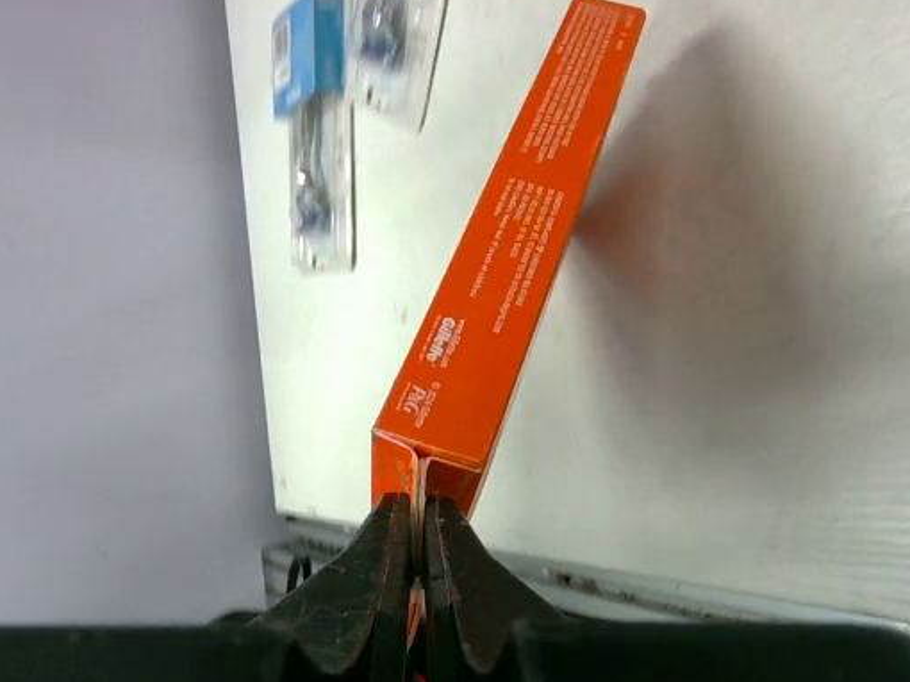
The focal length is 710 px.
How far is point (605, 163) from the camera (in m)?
0.285
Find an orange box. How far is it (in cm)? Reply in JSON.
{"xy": [446, 407], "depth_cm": 14.4}
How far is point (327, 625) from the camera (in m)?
0.080
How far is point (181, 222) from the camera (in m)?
0.695
